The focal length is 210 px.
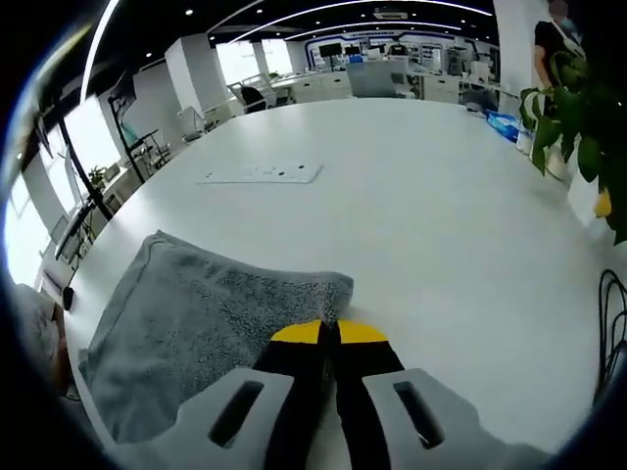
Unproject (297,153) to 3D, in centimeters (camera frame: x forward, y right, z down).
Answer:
(37.4, -5.1, -14.3)

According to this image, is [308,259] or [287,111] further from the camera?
[287,111]

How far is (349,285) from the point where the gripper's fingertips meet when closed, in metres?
0.019

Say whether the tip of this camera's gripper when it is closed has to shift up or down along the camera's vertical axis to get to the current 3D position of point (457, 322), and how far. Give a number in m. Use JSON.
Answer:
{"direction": "down", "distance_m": 0.019}

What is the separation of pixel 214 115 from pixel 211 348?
4.189 meters

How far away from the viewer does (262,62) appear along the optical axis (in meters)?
4.450

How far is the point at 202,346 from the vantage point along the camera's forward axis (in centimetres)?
13.2

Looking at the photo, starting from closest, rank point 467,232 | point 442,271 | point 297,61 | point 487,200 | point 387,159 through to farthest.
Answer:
1. point 442,271
2. point 467,232
3. point 487,200
4. point 387,159
5. point 297,61

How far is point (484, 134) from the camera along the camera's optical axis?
34.9cm

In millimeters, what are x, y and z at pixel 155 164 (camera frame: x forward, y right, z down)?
(1925, -2201, -833)

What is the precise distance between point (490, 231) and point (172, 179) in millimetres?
693

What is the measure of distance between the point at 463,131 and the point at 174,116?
17.140 feet

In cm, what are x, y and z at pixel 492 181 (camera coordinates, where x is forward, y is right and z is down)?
(22.9, 25.3, -7.0)

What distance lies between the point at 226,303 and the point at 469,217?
0.263m

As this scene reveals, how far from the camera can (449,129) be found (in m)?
0.374

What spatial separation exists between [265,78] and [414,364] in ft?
9.978

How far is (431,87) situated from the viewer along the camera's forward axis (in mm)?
1658

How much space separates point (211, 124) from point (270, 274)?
4021 mm

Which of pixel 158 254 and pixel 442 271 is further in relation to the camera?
pixel 158 254

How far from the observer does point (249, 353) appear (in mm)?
117

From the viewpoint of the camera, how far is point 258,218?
253mm

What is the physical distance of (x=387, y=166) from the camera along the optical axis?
11.31 inches

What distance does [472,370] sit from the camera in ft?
0.308

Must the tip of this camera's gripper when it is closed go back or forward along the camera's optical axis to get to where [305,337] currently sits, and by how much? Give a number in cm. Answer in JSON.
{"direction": "back", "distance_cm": 4.0}

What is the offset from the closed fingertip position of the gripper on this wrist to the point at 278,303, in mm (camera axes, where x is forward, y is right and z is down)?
(7, -43, -3)

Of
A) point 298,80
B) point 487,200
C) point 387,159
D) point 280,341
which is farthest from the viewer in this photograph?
point 298,80
